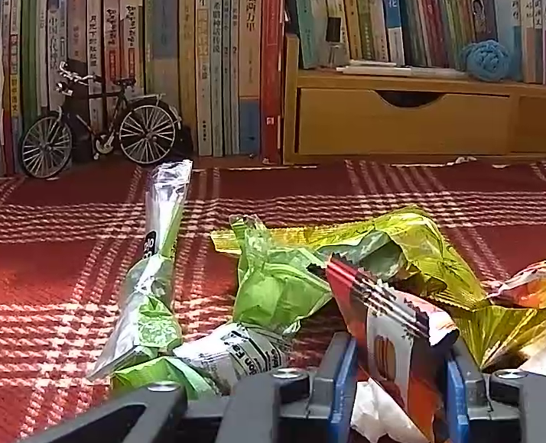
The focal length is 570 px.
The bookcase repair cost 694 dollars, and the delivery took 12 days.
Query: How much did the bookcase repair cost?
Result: 694 dollars
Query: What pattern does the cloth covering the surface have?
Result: It has a red plaid pattern with pale crisscrossing lines.
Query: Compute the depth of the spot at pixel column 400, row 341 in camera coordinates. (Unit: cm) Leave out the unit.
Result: 13.7
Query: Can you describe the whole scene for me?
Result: A gripper is holding a crumpled orange and white wrapper above a plaid cloth, with green, clear and yellow wrappers lying around it. Behind them are rows of books, a small model bicycle and a wooden shelf unit with a drawer. A ball of blue yarn sits on top of the drawer section.
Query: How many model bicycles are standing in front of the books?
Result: One
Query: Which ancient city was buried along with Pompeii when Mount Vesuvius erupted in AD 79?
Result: Herculaneum was also buried by the eruption of Mount Vesuvius.
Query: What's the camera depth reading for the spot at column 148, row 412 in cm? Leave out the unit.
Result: 9.2
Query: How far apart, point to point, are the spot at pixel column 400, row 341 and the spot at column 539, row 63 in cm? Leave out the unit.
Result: 56.8
